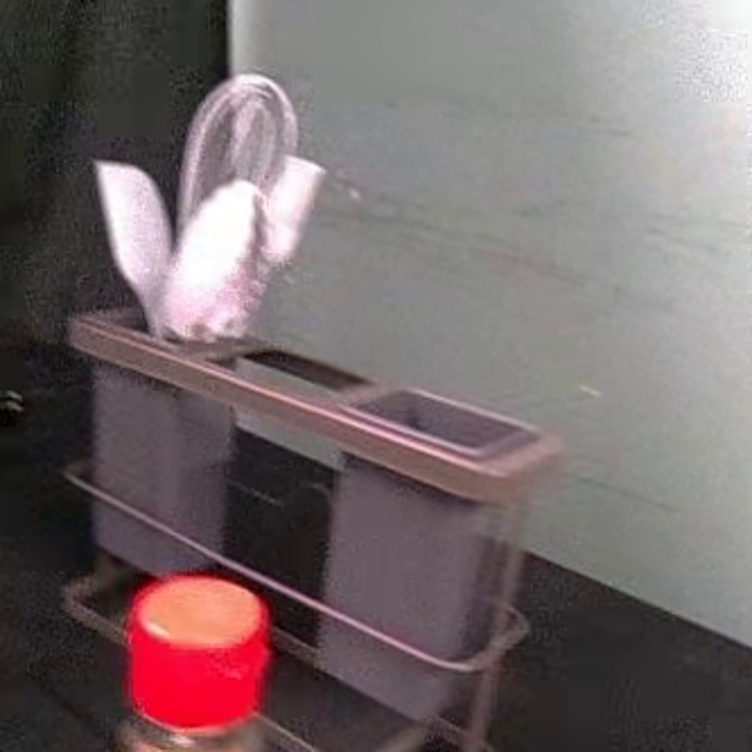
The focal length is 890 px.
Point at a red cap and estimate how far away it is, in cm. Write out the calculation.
Location: (195, 628)
Endpoints: (198, 576), (198, 728)
Apparent span = 728 - 576 = 152 px
True span ≈ 3.6 cm
Distance from the camera = focal length · true span / apparent span = 890 · 3.6 / 152 = 21.1 cm
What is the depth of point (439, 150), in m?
0.91
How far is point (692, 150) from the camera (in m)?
0.76
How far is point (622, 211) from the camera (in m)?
0.81
